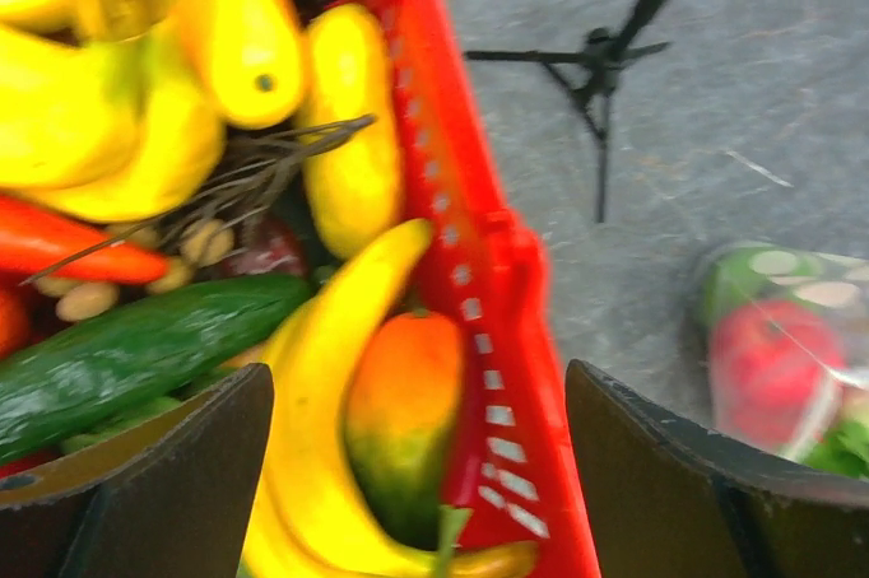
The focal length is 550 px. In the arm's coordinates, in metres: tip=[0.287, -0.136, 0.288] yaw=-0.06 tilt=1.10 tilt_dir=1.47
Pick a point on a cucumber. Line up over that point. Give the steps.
Cucumber: at (128, 355)
Going straight down, the gripper lands at: (402, 392)
Offset right in the picture ≈ -0.116 m
Offset up in the picture ≈ 0.016 m
Picture right, in the arm's axes = (cos(yaw), sin(yaw)) = (cos(-0.06), sin(-0.06)) = (0.998, -0.060)
Picture up, in the arm's axes = (-sin(yaw), cos(yaw)) = (0.060, 0.998)
Move = offset right × picture right + offset up × picture up = -0.116 × (0.998, -0.060) + 0.016 × (0.060, 0.998) = (-0.115, 0.023) m
Goal = tip + move = (0.287, -0.136) + (-0.115, 0.023) = (0.172, -0.113) m
Length of the move = √((-0.115)² + 0.023²) = 0.117 m
Lined up before moving (within 0.02 m)? 0.117 ≥ 0.02, so no
